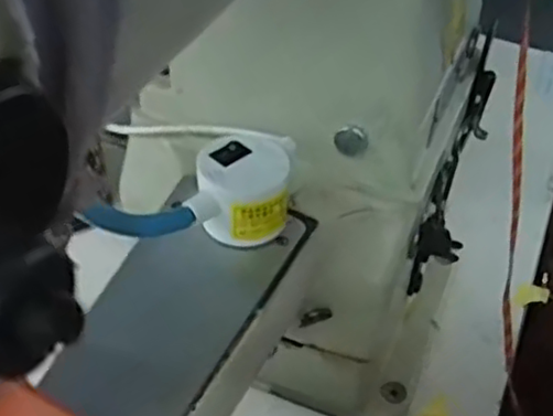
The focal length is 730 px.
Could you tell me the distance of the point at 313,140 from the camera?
32.8 cm

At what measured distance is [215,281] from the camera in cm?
29.1

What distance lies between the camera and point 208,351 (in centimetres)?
26.7

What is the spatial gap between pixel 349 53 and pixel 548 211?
320mm

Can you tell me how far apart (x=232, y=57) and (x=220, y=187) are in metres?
0.067

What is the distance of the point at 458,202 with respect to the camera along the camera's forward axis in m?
0.575

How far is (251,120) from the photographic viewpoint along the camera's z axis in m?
0.337

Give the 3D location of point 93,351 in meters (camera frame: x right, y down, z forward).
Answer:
(-0.064, 0.050, 0.256)

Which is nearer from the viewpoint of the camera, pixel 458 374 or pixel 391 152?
pixel 391 152

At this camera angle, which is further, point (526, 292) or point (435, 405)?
point (526, 292)

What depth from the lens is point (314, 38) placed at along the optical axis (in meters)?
0.304

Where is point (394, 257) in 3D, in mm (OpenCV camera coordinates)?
(56, 23, 337)

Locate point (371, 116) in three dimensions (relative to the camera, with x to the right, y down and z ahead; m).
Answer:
(0.041, -0.038, 0.311)

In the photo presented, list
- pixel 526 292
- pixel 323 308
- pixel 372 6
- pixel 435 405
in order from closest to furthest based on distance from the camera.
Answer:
pixel 372 6 → pixel 323 308 → pixel 435 405 → pixel 526 292

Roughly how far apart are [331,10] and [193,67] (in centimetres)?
7.4

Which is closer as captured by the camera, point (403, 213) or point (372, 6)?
point (372, 6)

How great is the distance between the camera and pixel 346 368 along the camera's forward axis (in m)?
0.384

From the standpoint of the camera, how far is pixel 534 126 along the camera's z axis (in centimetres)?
63.1

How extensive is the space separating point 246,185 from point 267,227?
0.019m

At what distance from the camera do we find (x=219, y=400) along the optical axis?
0.261 m

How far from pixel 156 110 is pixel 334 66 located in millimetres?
95

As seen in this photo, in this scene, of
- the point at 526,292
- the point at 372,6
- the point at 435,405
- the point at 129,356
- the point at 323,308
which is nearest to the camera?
the point at 129,356
